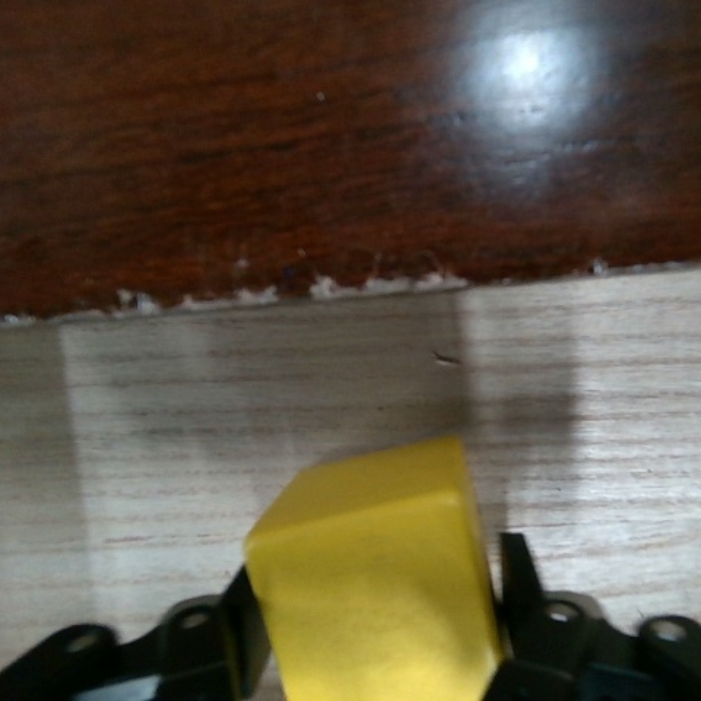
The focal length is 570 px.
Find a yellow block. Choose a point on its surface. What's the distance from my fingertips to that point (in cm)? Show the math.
Where the fingertips would meet: pixel (392, 558), depth ≈ 16.4 cm
Yellow block: pixel (365, 562), depth ≈ 11.7 cm
Forward = object depth − fingertip depth = 11.7 − 16.4 = -4.7 cm
Right of the fingertips ≈ -0.3 cm
Down from the fingertips ≈ -1.6 cm
Distance = √(forward² + right² + down²) = √((-4.7)² + (-0.3)² + (-1.6)²) = 5.0 cm
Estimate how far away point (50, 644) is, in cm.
10.3
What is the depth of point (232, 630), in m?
0.117
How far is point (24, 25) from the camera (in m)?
0.071
